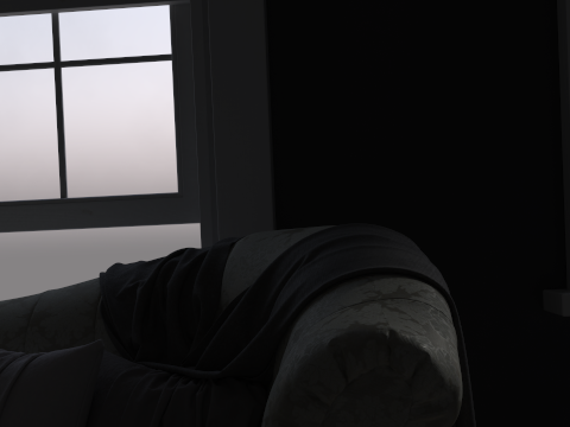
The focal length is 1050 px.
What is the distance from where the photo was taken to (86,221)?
11.4 feet

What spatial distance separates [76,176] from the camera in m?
3.52

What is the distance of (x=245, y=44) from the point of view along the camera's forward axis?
134 inches

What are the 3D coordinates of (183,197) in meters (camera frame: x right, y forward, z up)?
(-0.34, 3.47, 0.05)

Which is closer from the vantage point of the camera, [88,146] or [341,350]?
[341,350]

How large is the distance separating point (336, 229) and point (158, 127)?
1.20 metres

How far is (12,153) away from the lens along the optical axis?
3.54 metres

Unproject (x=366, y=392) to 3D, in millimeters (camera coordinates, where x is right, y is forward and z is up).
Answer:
(140, 1811, -309)

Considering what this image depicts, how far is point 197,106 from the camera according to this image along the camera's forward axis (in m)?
3.43

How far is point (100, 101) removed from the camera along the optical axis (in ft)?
11.6

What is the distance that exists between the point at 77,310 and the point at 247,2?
1162mm

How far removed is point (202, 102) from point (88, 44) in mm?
454

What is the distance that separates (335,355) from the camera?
1.82 meters

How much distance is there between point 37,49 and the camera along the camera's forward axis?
3542mm

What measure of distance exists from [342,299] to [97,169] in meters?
1.64

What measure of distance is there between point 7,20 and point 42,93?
0.89 feet

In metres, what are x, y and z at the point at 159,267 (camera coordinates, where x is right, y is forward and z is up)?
(-0.34, 2.84, -0.15)

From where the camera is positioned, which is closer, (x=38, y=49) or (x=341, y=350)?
(x=341, y=350)

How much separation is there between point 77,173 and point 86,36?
1.51 ft

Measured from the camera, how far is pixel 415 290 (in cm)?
208
